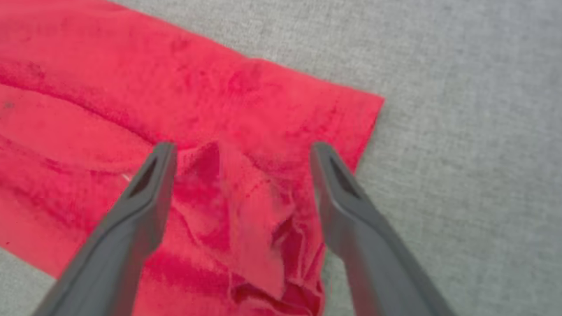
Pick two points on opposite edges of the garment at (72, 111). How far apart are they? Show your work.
Physical span ≈ 13.3 cm
Opposite edges: (18, 256), (113, 4)
Apparent span = √((113 - 18)² + (256 - 4)²) = 269 px
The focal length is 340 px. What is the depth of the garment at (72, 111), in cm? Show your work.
Distance = focal length × physical span / apparent span = 340 × 13.3 / 269 = 16.8 cm
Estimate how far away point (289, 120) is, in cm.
14.6
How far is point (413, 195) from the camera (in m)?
0.135
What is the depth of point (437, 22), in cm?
15.2
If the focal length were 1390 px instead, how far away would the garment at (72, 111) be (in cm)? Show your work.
Distance = focal length × physical span / apparent span = 1390 × 13.3 / 269 = 68.7 cm
